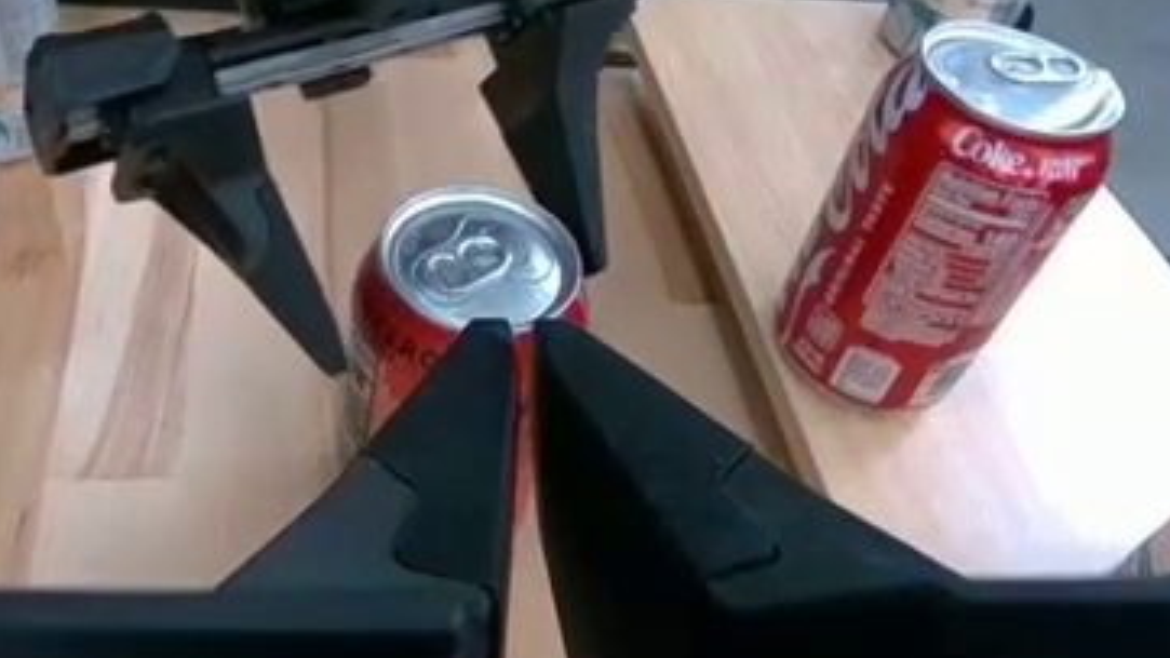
[request] Not the length, the width: how wide is the red cola can at 977,157?
(A) 3 cm (B) 2 cm (C) 6 cm
[reply] (C)
[request] How long is the red cola can at 977,157 please?
(A) 7 cm (B) 13 cm
[reply] (B)
